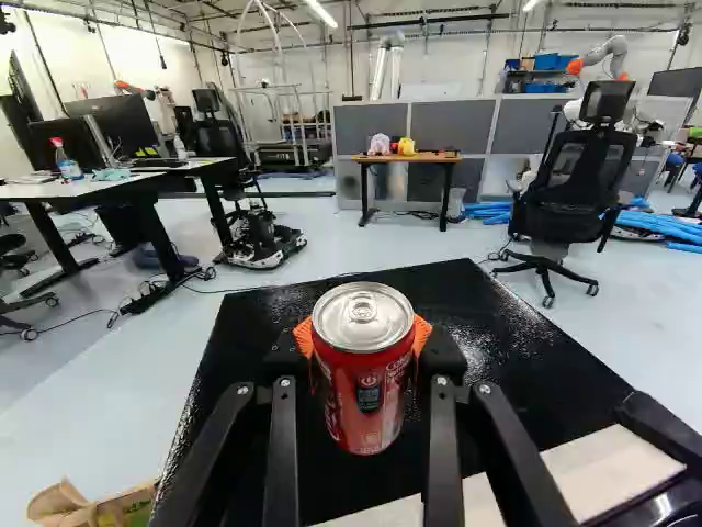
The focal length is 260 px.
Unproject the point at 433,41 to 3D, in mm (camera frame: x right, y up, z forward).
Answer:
(1613, 5219, 5806)

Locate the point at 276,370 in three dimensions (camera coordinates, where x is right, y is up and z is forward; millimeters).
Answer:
(-43, -49, 133)

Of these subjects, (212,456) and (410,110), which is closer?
(212,456)

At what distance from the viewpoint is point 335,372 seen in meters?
0.139

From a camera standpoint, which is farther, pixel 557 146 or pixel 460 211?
pixel 460 211

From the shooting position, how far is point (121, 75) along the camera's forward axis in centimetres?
550.4

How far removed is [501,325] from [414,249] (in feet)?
6.756

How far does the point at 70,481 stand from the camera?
872 millimetres

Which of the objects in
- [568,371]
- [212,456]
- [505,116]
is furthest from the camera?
[505,116]

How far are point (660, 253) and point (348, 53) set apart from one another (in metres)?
6.698

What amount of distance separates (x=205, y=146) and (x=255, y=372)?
2557mm

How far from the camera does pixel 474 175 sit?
2.933m

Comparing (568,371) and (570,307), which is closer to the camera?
(568,371)

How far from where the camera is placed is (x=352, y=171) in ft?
10.392

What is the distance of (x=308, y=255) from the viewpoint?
2.338 metres

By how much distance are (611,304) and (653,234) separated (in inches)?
55.16

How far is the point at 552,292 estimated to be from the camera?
1.661 metres

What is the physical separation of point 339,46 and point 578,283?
6843 millimetres

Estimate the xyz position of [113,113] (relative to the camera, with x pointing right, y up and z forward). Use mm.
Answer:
(-1516, 978, 1554)

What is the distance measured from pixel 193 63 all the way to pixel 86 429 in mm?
8725

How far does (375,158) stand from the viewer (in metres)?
2.392

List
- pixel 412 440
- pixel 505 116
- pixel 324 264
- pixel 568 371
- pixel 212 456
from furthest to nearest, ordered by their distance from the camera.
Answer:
pixel 505 116 > pixel 324 264 > pixel 568 371 > pixel 412 440 > pixel 212 456

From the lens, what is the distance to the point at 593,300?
66.47 inches
